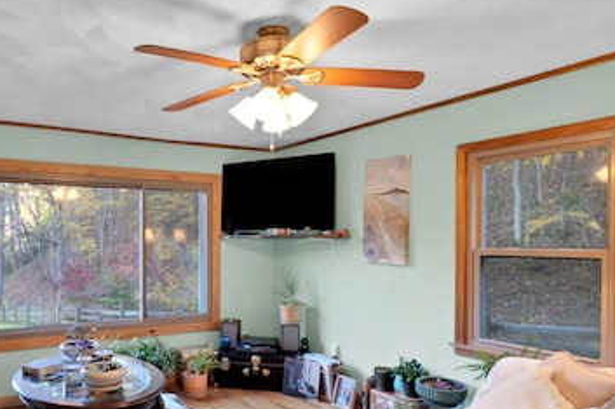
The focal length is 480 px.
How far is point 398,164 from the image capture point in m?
3.92

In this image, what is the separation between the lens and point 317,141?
461cm

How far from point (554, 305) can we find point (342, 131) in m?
2.08

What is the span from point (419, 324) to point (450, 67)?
5.91 feet

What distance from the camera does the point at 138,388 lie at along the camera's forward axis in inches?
100

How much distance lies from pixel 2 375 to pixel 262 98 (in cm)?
313

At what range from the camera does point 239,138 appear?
14.7 feet

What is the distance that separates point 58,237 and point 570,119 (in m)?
3.74

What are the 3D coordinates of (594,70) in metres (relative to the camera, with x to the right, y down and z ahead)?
(1.50, -0.70, 3.01)

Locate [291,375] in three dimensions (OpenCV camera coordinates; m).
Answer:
(-0.16, 1.53, 4.18)

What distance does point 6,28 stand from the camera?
206cm

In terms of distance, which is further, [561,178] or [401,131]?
[401,131]

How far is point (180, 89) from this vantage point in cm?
304

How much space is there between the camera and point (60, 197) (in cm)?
383

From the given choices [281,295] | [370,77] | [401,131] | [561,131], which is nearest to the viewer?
[370,77]

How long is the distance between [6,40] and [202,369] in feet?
9.76

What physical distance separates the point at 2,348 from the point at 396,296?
3.16m

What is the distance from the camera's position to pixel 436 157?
3.69 meters

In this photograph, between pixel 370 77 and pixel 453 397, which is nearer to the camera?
pixel 370 77

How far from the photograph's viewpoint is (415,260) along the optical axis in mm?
3751

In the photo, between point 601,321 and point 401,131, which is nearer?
point 601,321

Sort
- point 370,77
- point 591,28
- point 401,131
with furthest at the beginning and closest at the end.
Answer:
point 401,131, point 591,28, point 370,77

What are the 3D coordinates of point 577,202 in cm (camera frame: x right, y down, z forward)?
(151, 1, 313)
